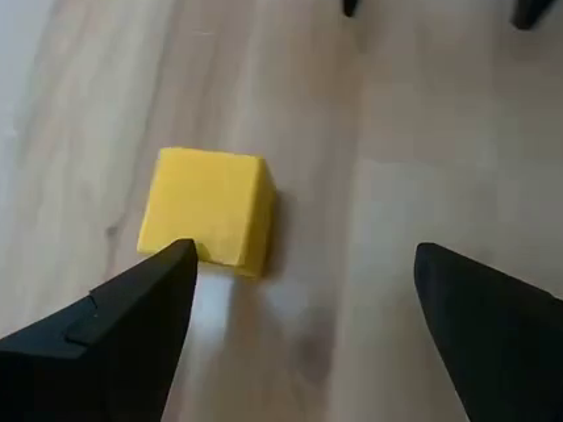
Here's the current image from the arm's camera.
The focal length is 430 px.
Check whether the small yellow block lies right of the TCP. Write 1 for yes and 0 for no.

0

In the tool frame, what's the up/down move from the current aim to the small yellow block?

0.016 m up

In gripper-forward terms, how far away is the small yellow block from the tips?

0.009 m

